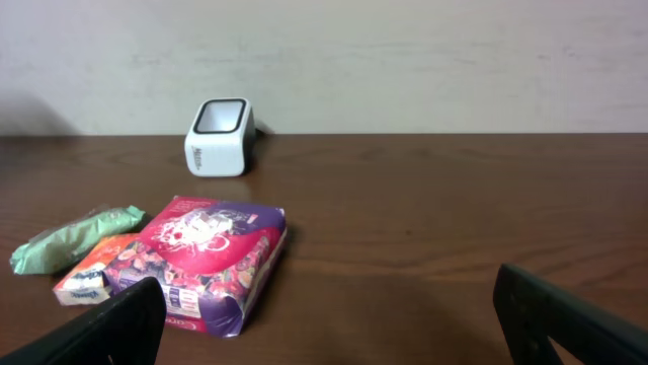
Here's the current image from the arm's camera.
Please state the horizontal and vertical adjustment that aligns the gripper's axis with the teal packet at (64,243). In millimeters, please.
261 to the left, 123 down
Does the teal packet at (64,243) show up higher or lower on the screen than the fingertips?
higher
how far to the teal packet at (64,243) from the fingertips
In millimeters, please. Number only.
351
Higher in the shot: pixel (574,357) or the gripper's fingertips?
the gripper's fingertips
